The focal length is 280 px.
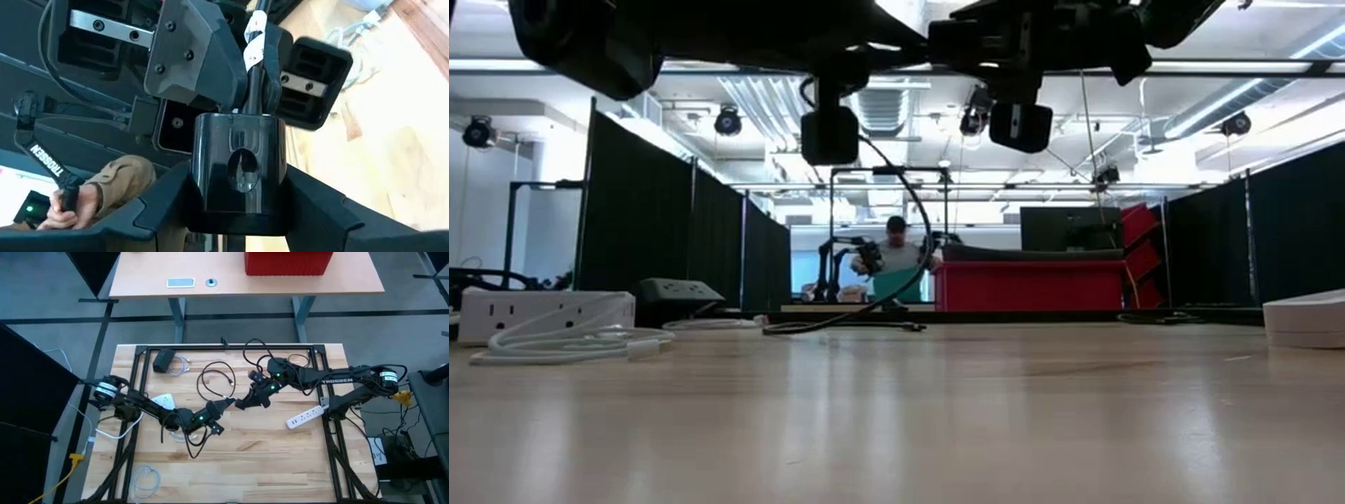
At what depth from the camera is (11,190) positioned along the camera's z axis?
223.9 centimetres

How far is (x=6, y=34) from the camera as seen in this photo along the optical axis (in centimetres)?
141.3

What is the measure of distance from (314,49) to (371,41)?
0.23 m

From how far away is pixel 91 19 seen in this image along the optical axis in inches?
5.99

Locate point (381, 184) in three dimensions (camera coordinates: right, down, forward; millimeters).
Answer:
(162, 61, 291)

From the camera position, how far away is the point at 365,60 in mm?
362

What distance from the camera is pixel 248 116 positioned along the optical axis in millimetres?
92

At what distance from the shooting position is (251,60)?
4.71 inches

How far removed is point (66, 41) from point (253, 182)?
0.454 ft

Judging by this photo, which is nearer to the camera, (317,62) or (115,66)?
(115,66)

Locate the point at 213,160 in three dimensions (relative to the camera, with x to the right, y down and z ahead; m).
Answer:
(-0.003, 0.011, 0.088)

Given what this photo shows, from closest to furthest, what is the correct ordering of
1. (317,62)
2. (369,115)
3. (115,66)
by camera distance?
(115,66) < (317,62) < (369,115)

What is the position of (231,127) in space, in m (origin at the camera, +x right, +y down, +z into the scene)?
(0.002, 0.001, 0.091)

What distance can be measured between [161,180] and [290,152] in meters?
0.35

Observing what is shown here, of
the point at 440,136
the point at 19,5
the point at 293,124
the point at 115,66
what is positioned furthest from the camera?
the point at 19,5

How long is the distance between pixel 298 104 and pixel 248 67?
10.2 centimetres

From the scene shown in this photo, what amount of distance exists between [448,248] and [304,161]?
1.181 ft

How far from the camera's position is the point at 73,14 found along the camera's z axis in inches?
5.90

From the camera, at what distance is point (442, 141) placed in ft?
0.85

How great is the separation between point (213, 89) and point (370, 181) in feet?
0.82

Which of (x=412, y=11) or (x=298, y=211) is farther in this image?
(x=412, y=11)

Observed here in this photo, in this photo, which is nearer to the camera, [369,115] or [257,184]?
[257,184]

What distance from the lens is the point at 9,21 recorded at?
1.38 meters
